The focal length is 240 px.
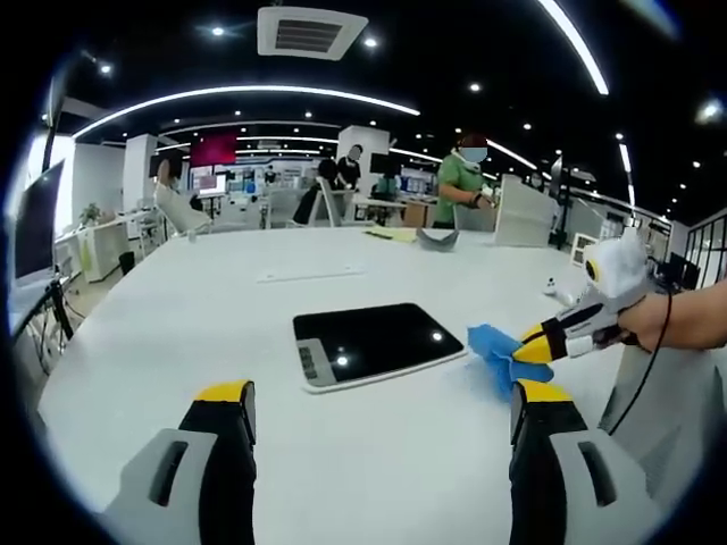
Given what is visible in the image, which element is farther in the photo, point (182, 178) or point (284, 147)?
point (284, 147)

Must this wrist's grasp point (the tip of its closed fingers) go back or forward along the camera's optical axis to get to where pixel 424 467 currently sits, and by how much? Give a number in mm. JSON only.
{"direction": "forward", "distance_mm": 42}

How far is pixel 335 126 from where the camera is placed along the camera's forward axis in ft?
18.356

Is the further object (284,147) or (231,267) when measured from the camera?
(284,147)

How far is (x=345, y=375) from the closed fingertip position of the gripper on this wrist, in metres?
0.164

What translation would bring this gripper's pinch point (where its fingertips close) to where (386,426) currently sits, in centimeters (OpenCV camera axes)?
(1.3, 10.0, 8.7)

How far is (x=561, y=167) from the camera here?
144.1cm

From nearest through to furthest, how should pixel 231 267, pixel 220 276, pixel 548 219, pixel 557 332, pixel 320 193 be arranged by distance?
pixel 557 332 → pixel 220 276 → pixel 231 267 → pixel 548 219 → pixel 320 193

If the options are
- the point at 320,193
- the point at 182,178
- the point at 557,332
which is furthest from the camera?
the point at 182,178

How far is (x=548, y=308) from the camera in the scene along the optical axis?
0.503m

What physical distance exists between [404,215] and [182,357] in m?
5.115

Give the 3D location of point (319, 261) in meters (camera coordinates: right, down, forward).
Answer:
(-0.159, -0.045, 0.662)

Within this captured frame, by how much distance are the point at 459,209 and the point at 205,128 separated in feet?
20.754

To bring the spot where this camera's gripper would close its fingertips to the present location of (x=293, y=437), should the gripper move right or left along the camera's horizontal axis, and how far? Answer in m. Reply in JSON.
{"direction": "left", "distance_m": 0.077}

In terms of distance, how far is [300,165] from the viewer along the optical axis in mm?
5640

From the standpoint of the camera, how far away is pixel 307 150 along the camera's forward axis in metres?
5.862

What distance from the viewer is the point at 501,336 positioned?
0.832ft

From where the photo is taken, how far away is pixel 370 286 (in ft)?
1.758

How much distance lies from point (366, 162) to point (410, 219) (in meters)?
1.834

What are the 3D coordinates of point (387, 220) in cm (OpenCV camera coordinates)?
(23.5, -118.1, 490.7)

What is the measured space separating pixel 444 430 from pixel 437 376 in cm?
8.7

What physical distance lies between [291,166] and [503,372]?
6606mm

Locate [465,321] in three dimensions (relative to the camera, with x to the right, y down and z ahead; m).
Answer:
(0.165, 0.082, 0.423)

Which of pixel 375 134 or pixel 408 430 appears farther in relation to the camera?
pixel 375 134

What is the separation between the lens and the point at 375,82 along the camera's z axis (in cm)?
329.1

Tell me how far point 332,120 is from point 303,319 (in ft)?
20.583

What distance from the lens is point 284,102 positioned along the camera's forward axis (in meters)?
3.913
